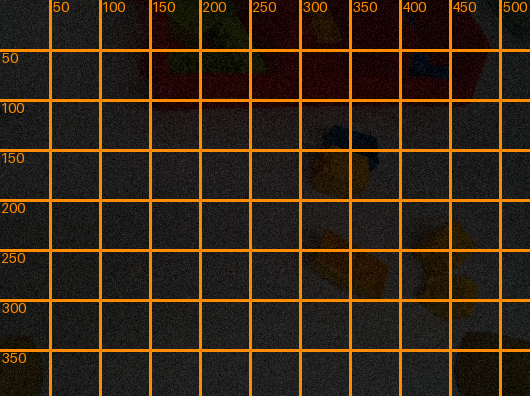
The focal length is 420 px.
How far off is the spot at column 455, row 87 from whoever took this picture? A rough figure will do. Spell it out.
forty-seven centimetres

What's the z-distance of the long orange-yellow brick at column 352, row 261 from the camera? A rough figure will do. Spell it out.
thirty-four centimetres

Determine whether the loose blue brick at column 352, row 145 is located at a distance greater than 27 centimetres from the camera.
yes

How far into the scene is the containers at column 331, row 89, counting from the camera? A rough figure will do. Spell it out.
thirty-nine centimetres

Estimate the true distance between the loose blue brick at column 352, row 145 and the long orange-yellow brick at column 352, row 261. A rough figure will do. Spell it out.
eleven centimetres

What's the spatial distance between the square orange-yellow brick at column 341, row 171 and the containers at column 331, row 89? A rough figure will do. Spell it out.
eight centimetres

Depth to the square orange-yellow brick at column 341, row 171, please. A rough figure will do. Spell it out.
thirty-seven centimetres

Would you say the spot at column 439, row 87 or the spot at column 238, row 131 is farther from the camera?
the spot at column 439, row 87

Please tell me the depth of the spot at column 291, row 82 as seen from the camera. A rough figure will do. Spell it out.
thirty-seven centimetres

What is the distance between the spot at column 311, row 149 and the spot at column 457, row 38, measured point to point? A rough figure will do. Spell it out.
twenty-three centimetres

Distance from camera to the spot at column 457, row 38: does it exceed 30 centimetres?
yes

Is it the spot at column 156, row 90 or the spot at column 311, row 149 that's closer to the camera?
the spot at column 156, row 90

